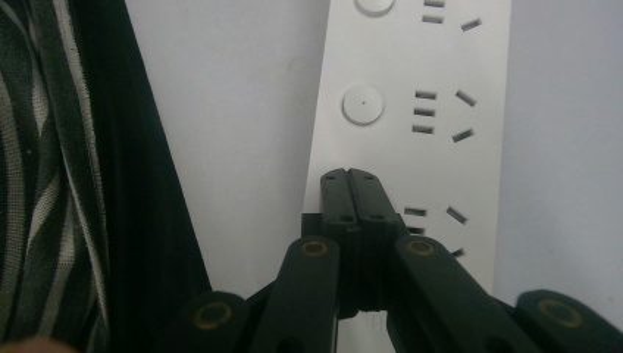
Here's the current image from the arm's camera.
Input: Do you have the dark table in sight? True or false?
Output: false
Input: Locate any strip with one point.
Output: 412,111
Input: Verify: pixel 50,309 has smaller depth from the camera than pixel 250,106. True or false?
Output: false
